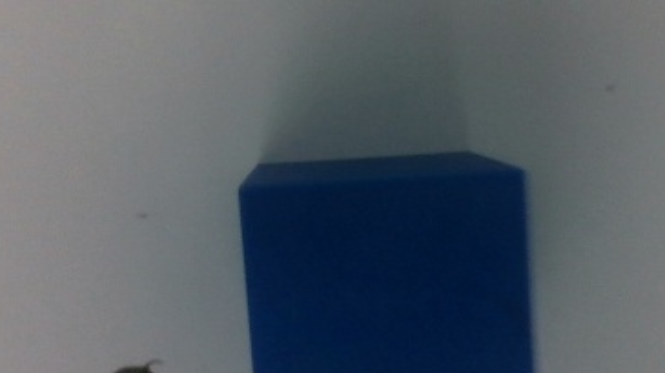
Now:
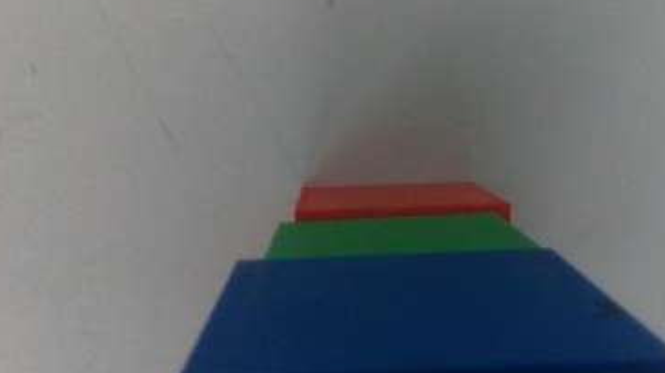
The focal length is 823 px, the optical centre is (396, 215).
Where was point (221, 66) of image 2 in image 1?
out of view
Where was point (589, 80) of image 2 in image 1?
out of view
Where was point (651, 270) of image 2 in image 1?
out of view
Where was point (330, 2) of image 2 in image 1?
out of view
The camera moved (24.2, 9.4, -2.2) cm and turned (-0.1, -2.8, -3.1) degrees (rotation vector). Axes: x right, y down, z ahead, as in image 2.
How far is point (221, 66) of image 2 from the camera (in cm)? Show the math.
Match in image 1: out of view, so can't triangulate
Depth ≈ 22.9 cm
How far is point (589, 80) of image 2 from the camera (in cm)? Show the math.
Match in image 1: out of view, so can't triangulate
Depth ≈ 23.3 cm
